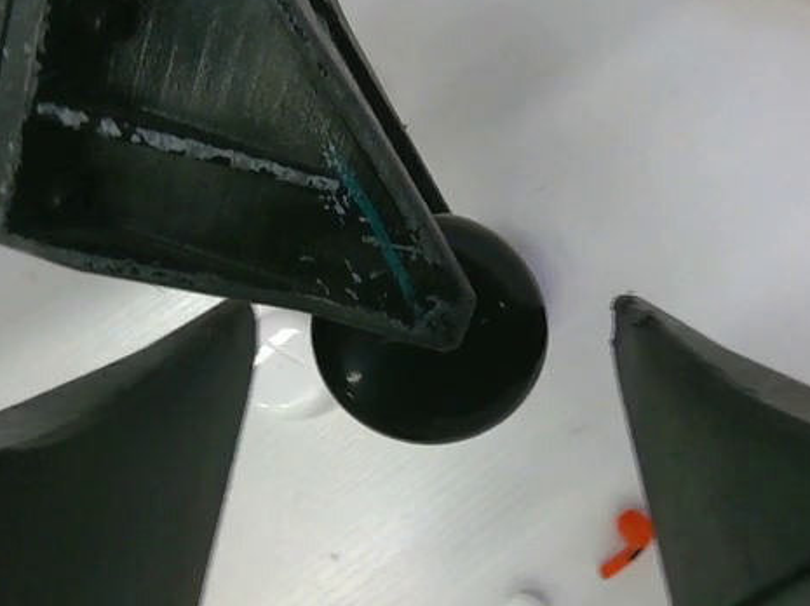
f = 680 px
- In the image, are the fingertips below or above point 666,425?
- Above
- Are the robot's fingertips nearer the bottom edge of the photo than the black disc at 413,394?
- No
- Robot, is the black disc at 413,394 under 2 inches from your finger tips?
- Yes
